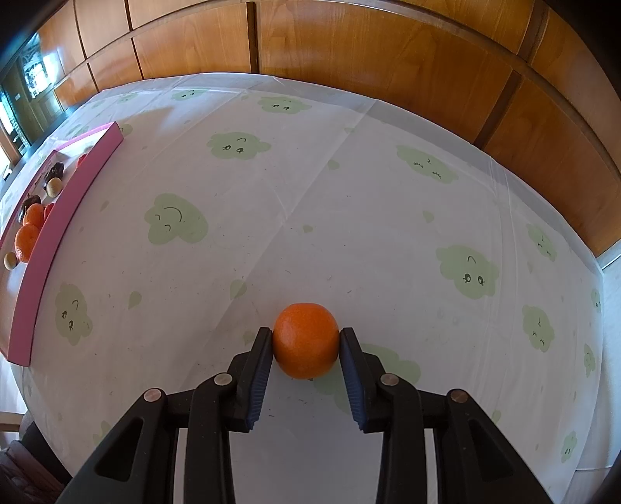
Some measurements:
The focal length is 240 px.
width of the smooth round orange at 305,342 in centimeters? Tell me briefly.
It measures about 3.3 cm.

